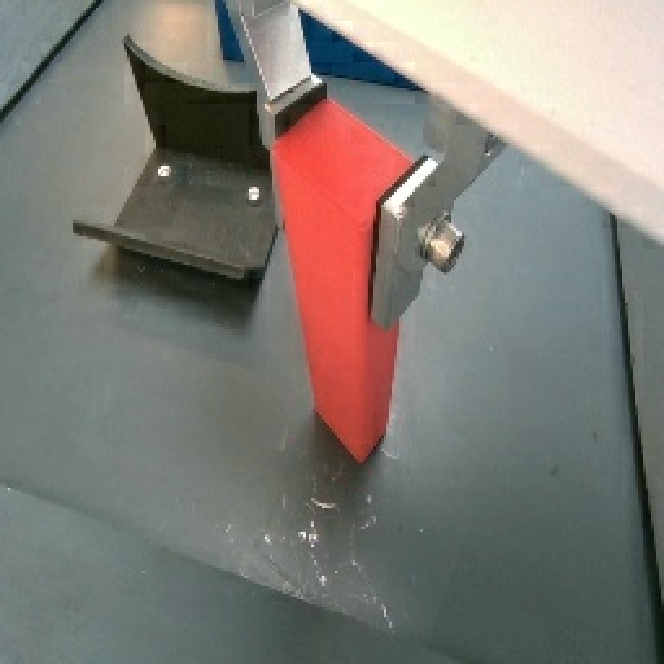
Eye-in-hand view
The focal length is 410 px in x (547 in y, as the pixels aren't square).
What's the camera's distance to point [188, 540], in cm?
22.2

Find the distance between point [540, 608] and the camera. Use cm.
21.0

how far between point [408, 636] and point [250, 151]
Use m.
0.268

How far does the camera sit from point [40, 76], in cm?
38.8

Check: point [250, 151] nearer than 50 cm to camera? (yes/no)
yes

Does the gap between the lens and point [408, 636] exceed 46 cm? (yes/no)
no

